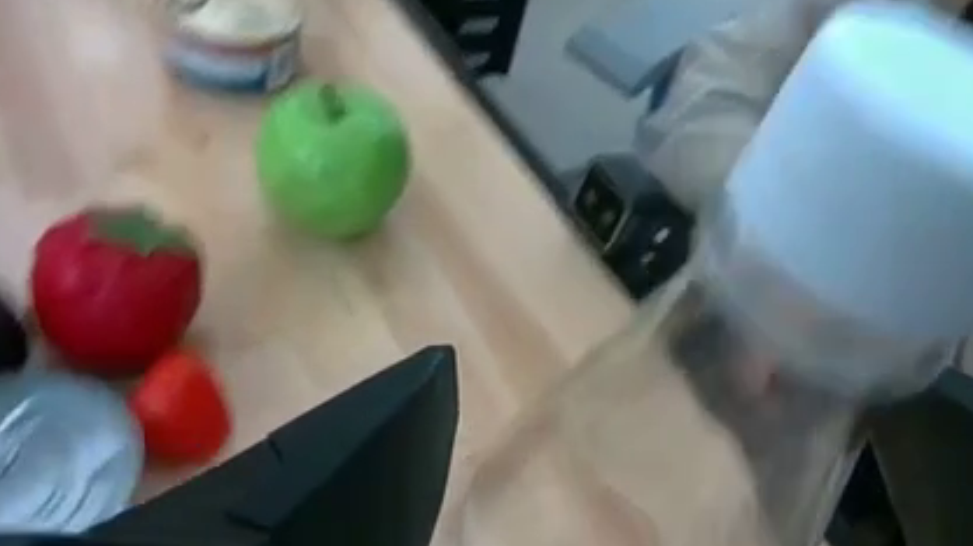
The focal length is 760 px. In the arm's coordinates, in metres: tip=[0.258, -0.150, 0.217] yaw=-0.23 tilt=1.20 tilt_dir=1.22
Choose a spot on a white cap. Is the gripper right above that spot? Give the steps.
White cap: pixel (908, 164)
Where the gripper would land: (668, 372)
Offset right in the image ≈ 0.003 m
Offset up in the image ≈ -0.013 m, after correcting for the viewing angle (in raw pixels, the point is above the landing spot)
Image right, in the arm's axes = (cos(yaw), sin(yaw)) = (cos(-0.23), sin(-0.23)) = (0.974, -0.228)
Image up, in the arm's axes = (-sin(yaw), cos(yaw)) = (0.228, 0.974)
Move = offset right × image right + offset up × image up = 0.003 × (0.974, -0.228) + (-0.013) × (0.228, 0.974) = (0.000, -0.013) m
Goal = tip + move = (0.258, -0.150) + (0.000, -0.013) = (0.258, -0.163) m
Distance to move = √(0.000² + (-0.013)²) = 0.013 m
Lined up (within 0.02 m)? 0.013 < 0.02, so yes
